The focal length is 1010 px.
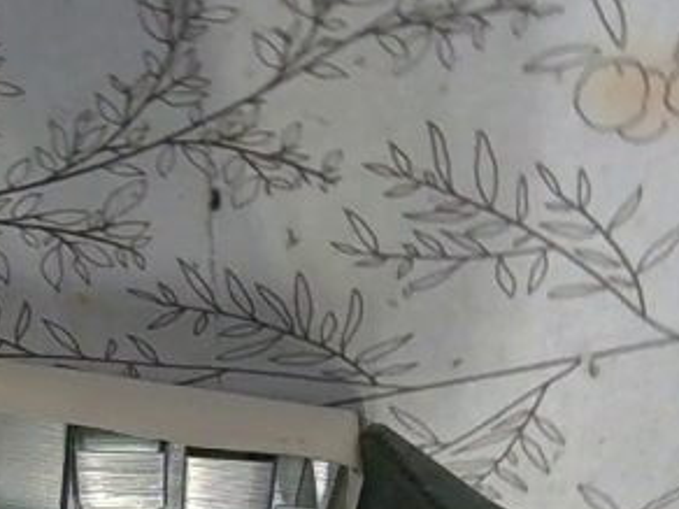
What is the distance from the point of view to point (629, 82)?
132 millimetres

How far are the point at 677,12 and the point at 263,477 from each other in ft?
0.26

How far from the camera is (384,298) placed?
0.14m

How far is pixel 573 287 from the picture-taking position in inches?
5.74

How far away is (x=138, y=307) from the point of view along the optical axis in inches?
5.43

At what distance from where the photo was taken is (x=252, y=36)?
4.83 inches

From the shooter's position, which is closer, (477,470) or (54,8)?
(54,8)

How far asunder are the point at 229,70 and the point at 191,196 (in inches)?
0.68

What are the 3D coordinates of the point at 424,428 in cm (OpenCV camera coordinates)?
(1.2, 2.6, 15.4)

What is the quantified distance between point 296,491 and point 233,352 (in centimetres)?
2.2

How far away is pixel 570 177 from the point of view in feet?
0.45

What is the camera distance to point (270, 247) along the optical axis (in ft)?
0.45

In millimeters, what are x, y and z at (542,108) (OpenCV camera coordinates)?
(24, -18, 132)

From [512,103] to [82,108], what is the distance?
5.3 cm

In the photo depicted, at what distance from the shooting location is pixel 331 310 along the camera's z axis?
0.466 feet

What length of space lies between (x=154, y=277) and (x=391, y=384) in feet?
0.13

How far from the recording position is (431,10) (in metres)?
0.12

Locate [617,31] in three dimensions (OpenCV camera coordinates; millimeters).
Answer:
(32, -26, 129)

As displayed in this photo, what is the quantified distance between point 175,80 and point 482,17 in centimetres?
3.7

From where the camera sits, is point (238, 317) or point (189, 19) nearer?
point (189, 19)

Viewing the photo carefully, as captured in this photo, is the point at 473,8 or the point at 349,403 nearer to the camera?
the point at 473,8
